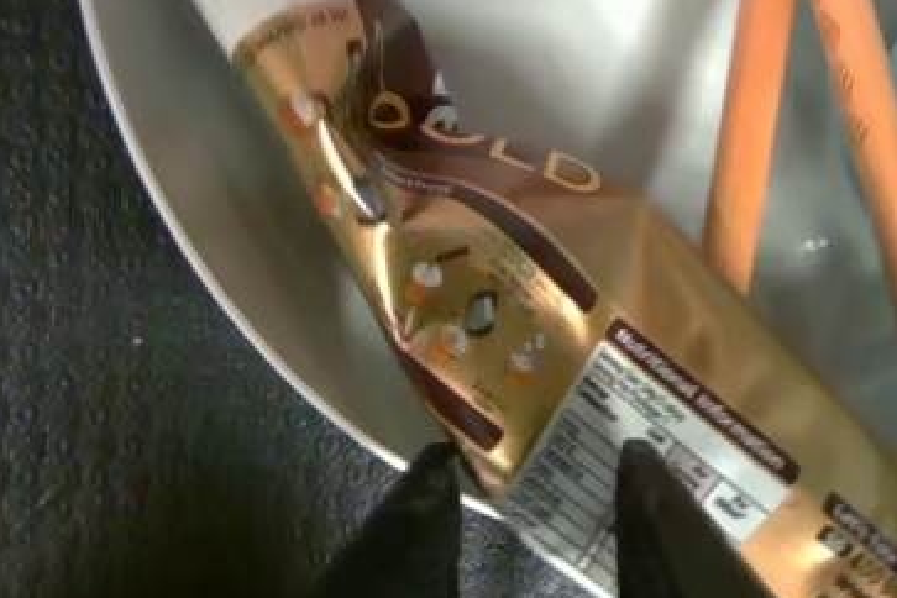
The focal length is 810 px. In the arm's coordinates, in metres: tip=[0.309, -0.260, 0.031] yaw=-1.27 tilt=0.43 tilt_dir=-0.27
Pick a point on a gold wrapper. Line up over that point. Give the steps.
Gold wrapper: pixel (492, 287)
Spot straight below the gripper: (537, 482)
Offset right in the image ~ -0.006 m
Offset up in the image ~ 0.024 m
Image right, in the arm's axes = (cos(yaw), sin(yaw)) = (cos(-1.27), sin(-1.27)) = (0.296, -0.955)
Image up, in the arm's axes = (-sin(yaw), cos(yaw)) = (0.955, 0.296)
Move = offset right * image right + offset up * image up = -0.006 * (0.296, -0.955) + 0.024 * (0.955, 0.296) = (0.021, 0.013) m
Target = tip + move = (0.309, -0.260) + (0.021, 0.013) = (0.330, -0.247) m
Distance to move = sqrt(0.021**2 + 0.013**2) = 0.025 m
Lined up already (within 0.02 m)? 0.025 >= 0.02, so no
